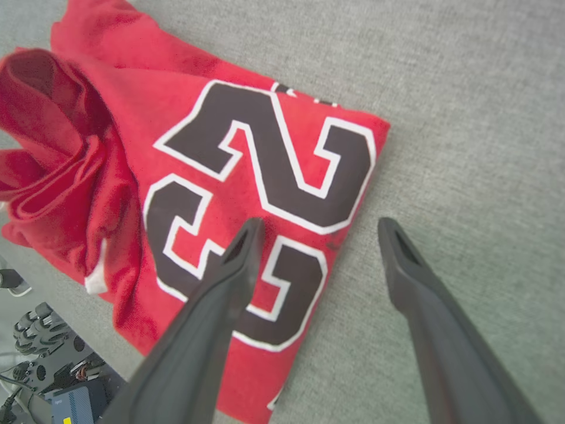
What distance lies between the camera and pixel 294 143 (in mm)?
110

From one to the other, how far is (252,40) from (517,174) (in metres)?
0.14

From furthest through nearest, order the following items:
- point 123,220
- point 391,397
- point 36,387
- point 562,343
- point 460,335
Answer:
point 36,387 > point 123,220 > point 391,397 > point 562,343 > point 460,335

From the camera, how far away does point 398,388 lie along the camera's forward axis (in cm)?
11.5

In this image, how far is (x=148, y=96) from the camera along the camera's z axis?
0.13m

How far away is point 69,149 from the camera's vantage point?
0.15 meters

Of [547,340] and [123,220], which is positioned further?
[123,220]

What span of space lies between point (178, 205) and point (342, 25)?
0.373 ft

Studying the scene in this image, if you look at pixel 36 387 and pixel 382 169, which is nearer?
pixel 382 169

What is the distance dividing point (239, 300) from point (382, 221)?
5.5 cm

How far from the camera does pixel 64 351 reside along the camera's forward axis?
47.2 centimetres

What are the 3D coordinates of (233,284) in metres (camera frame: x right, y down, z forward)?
(-0.013, 0.020, 0.080)

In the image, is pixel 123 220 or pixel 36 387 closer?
pixel 123 220

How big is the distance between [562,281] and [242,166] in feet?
0.42

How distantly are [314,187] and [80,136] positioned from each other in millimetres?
119

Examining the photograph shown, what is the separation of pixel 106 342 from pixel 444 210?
8.68 inches

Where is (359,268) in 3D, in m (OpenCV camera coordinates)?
(0.033, 0.024, 0.122)

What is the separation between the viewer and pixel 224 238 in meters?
0.11

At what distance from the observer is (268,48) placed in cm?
15.0

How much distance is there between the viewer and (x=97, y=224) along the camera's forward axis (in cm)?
14.5

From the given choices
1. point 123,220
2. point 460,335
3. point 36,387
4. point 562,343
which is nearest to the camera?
point 460,335

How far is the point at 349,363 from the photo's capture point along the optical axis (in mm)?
124

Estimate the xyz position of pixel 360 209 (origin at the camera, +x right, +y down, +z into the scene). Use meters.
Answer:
(0.034, -0.001, 0.123)
